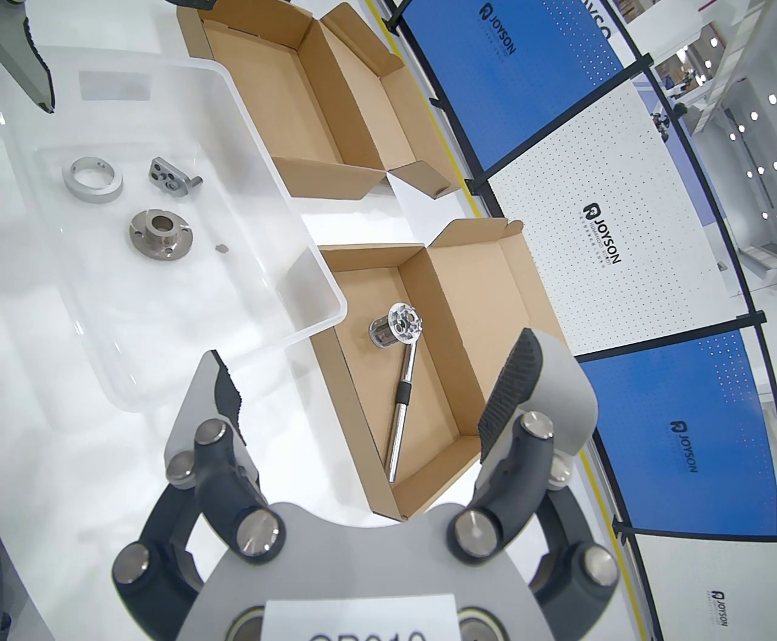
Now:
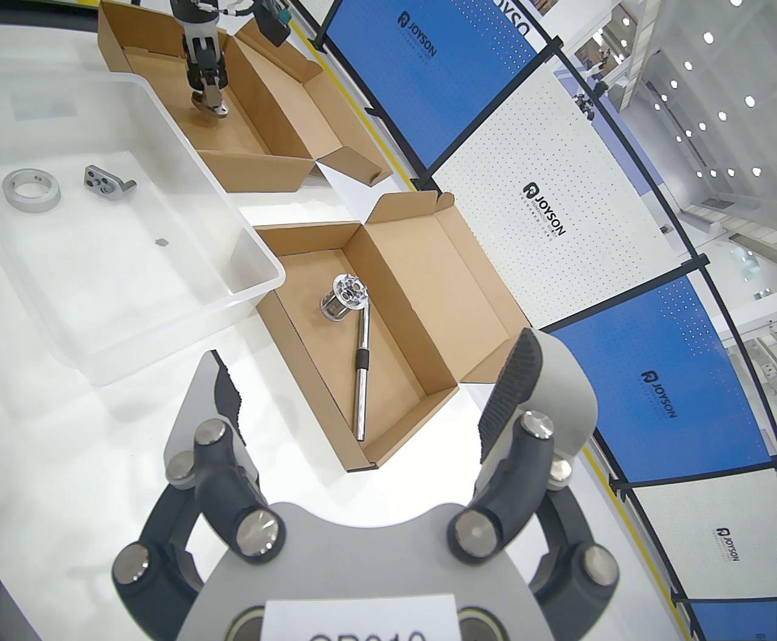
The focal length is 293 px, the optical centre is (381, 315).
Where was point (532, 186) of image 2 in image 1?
[593, 206]
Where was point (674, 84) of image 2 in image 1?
[754, 115]
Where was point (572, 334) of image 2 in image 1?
[607, 368]
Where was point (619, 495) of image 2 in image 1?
[620, 537]
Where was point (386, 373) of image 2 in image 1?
[425, 408]
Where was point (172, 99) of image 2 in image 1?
[247, 87]
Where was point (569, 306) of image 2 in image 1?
[607, 338]
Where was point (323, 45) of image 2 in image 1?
[397, 27]
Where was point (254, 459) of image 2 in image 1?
[287, 493]
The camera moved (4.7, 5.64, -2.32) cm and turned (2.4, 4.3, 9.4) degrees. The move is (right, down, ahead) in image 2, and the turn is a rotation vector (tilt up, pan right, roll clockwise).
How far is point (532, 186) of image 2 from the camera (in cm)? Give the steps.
In image 1: (593, 206)
Lens distortion: too large to triangulate
Depth ≈ 176.5 cm
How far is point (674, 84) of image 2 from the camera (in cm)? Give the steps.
In image 1: (754, 115)
Lens distortion: too large to triangulate
Depth ≈ 349.8 cm
